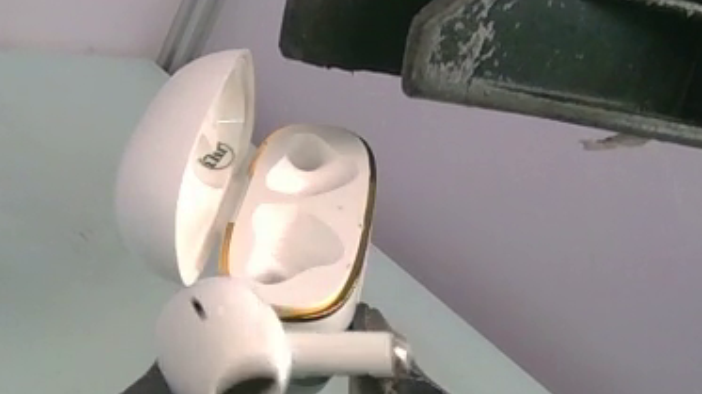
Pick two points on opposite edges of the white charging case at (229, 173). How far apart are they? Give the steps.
Actual span ≈ 4.0 cm
Edge pixels: (133, 135), (370, 231)
Span in pixels = √((370 - 133)² + (231 - 135)²) = 256 px
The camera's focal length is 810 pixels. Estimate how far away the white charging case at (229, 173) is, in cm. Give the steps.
Depth = focal length × actual span / span in pixels = 810 × 4.0 / 256 = 12.7 cm
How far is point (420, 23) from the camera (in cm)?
12.9
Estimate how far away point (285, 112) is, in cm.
82.7
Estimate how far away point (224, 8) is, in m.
0.855
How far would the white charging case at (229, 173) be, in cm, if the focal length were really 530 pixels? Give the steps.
Depth = focal length × actual span / span in pixels = 530 × 4.0 / 256 = 8.3 cm
